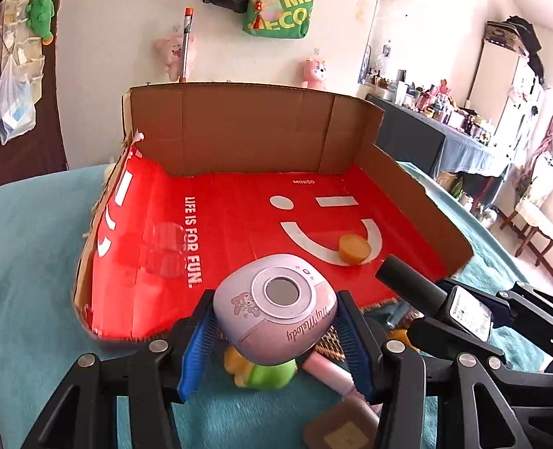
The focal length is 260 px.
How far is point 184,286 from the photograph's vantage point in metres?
0.21

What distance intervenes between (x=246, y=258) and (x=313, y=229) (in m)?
0.10

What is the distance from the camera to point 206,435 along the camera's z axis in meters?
0.12

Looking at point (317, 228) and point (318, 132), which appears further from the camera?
point (318, 132)

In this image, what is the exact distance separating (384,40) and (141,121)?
1.67 m

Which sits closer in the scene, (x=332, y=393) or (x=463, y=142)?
(x=332, y=393)

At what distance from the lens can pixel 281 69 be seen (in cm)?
122.1

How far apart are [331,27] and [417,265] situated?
1447 millimetres

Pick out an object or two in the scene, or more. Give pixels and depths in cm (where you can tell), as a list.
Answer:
- teal blanket [28, 298]
- cardboard box [236, 128]: 33.3 cm

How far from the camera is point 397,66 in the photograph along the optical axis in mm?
1388

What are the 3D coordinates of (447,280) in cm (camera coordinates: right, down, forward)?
(10.2, 3.2, 12.5)

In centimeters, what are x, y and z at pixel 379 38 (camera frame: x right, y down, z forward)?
(65.8, -119.3, 122.1)

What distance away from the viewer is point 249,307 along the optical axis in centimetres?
9.3

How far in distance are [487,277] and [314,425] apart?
0.34 m

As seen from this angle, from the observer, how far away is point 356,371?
77 millimetres

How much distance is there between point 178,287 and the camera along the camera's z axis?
0.21 meters

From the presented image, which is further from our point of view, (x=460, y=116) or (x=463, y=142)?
(x=460, y=116)

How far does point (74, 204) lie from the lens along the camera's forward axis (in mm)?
275
